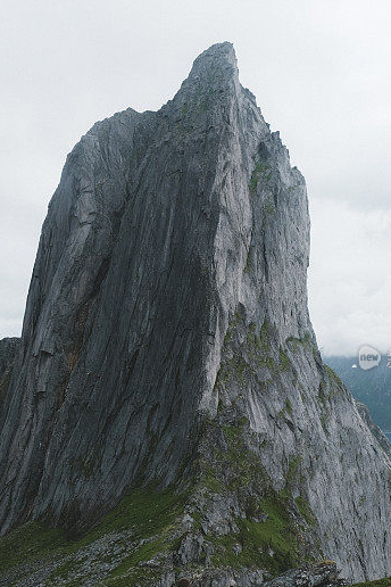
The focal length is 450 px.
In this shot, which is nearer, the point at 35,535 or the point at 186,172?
the point at 35,535

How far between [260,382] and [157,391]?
1542 cm

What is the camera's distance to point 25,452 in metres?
78.8

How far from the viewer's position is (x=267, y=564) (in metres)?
38.3

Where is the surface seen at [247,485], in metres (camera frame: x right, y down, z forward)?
(5.84, 21.87, 48.31)

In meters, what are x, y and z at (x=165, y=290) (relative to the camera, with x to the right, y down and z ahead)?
(-4.66, -0.10, 72.91)

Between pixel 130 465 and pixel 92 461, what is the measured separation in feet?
29.3

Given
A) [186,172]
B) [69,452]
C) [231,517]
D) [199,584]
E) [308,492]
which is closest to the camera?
[199,584]

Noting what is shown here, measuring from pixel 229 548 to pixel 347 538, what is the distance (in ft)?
115

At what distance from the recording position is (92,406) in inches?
2842

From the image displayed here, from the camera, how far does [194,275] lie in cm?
6908

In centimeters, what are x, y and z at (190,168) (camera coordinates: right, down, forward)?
(-61, -2097, 8188)

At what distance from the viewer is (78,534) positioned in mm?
52728

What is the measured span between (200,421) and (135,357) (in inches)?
809

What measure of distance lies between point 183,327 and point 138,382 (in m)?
11.2

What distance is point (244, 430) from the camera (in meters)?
56.3

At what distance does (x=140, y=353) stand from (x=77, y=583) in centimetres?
3753

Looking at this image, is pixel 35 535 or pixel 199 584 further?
pixel 35 535

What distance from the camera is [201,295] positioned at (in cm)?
6660

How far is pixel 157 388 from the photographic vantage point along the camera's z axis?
6464 centimetres

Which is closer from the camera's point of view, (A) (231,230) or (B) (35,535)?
(B) (35,535)

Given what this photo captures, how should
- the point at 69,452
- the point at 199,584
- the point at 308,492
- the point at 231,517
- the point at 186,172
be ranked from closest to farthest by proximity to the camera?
1. the point at 199,584
2. the point at 231,517
3. the point at 308,492
4. the point at 69,452
5. the point at 186,172

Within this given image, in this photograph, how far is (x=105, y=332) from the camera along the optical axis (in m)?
79.5
